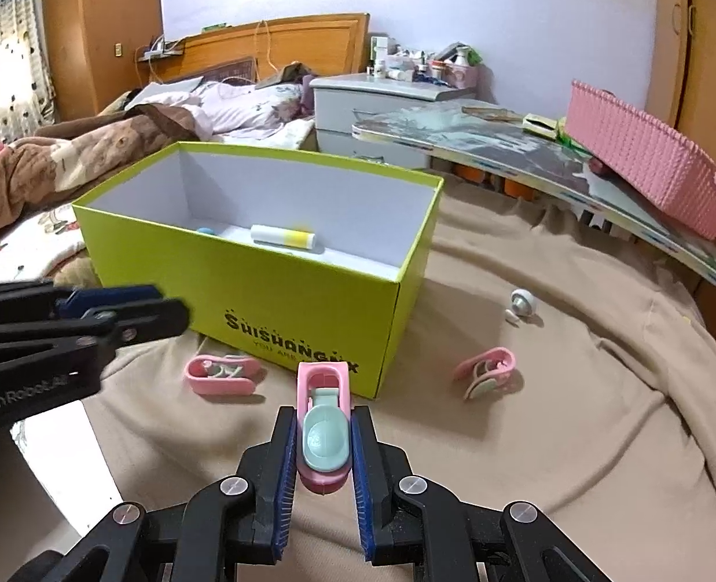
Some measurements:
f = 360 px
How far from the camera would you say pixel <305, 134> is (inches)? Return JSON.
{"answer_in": 41.5}

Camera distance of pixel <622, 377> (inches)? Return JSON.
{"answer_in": 9.4}

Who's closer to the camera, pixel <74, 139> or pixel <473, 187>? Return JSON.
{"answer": "pixel <473, 187>"}

